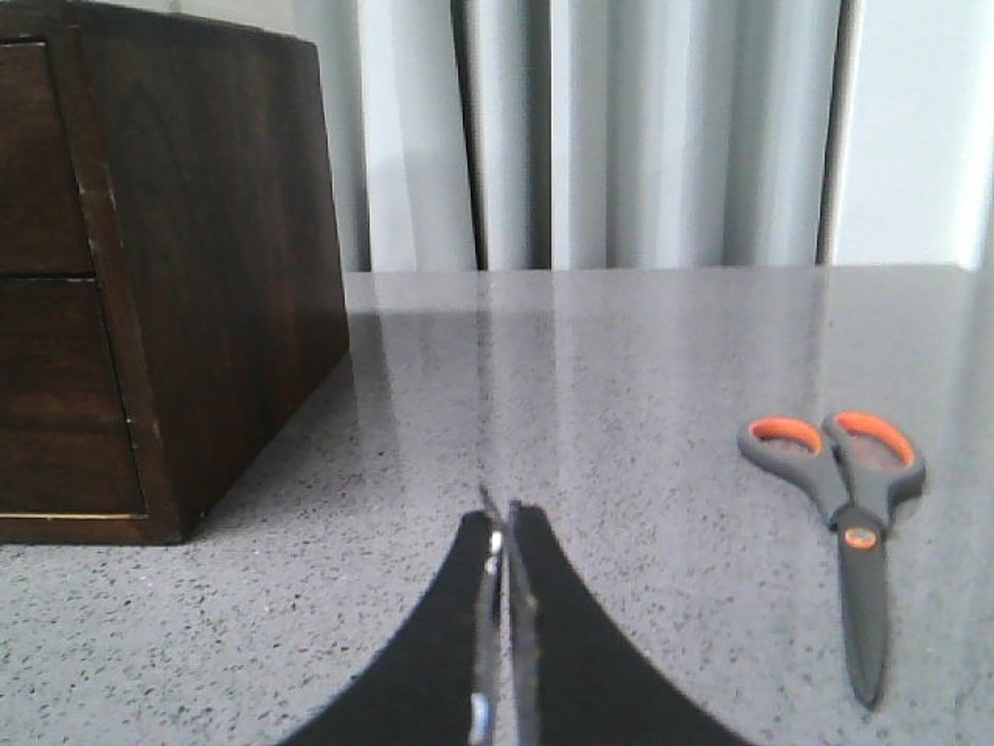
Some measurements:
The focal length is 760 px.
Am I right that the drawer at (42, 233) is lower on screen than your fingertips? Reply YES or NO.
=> NO.
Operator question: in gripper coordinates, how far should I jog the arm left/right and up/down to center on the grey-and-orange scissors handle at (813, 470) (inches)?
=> To line the gripper up with the grey-and-orange scissors handle at (813, 470) in its own frame, it should move 5.5 in to the right and 3.7 in down.
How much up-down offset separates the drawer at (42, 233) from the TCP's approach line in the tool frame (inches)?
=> Move 0.6 in up.
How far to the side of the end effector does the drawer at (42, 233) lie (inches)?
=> Roughly 6.4 in to the left for the drawer at (42, 233).
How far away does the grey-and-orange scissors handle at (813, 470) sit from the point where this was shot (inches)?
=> I'd estimate 13.2 in.
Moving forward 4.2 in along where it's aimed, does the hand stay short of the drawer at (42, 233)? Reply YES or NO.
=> YES
